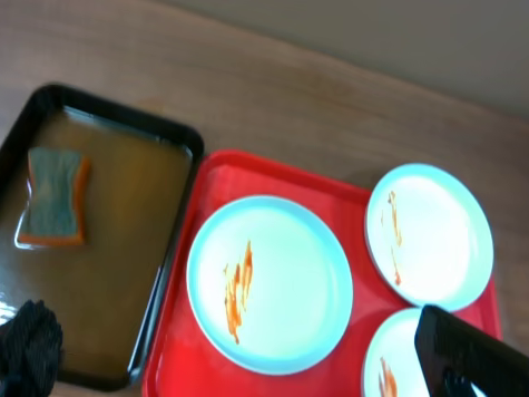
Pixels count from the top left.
side shift to align with the plate near (294, 307): Right 6.3 centimeters.
the tray near (189, 370) gripper-relative location: Left 4.4 centimeters, then down 22.7 centimeters, then forward 16.4 centimeters.
the sponge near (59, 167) left or right of hand: Left.
the plate near (294, 307) offset from fingertips along pointing direction: 23.0 centimeters.
